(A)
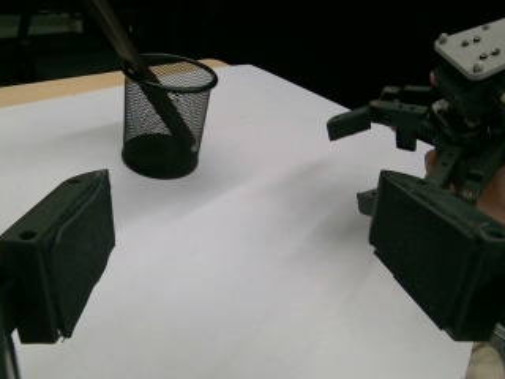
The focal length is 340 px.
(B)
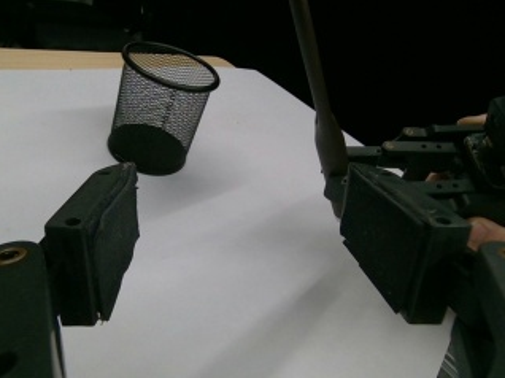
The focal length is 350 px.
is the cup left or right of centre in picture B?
left
